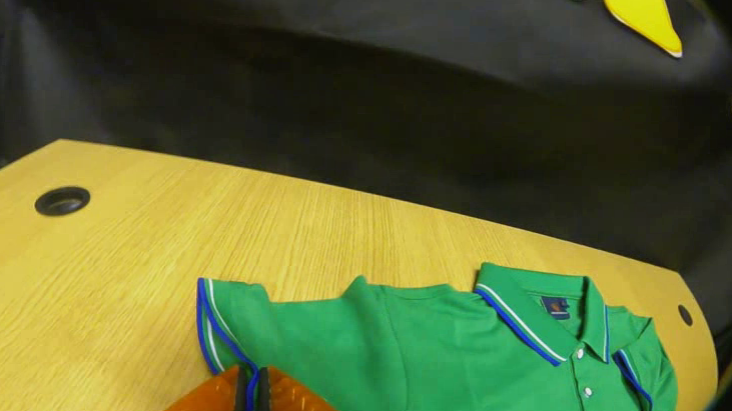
Say the depth of the green polo shirt at pixel (481, 406).
Answer: 0.152 m
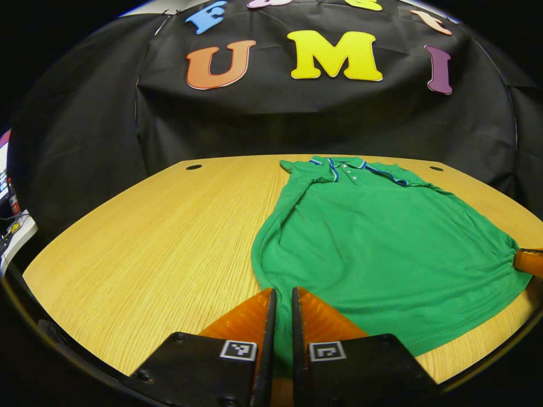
Say the depth of the spot at (334, 80).
Answer: 0.478 m
